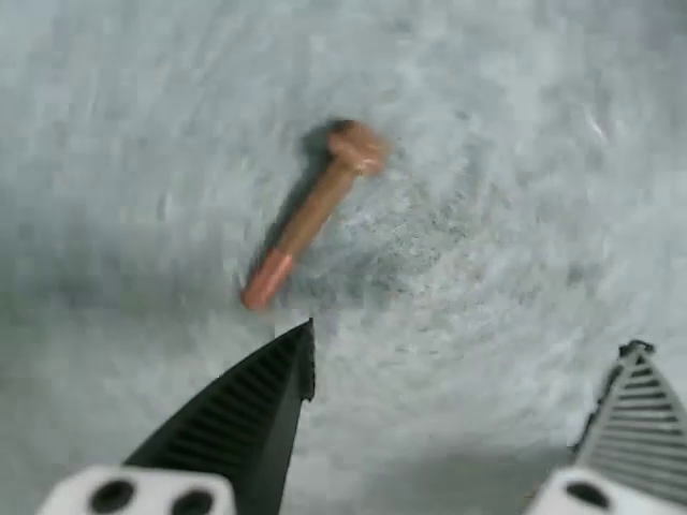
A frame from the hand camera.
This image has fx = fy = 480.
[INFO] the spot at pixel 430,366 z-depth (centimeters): 19.0
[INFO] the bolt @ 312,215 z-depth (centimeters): 15.6
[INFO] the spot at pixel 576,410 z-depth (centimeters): 20.0
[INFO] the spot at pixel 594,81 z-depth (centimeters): 14.5
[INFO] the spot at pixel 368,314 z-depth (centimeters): 17.9
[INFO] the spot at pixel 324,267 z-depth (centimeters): 17.1
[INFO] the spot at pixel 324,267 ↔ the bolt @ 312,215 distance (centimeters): 2.3
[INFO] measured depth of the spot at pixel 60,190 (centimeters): 15.9
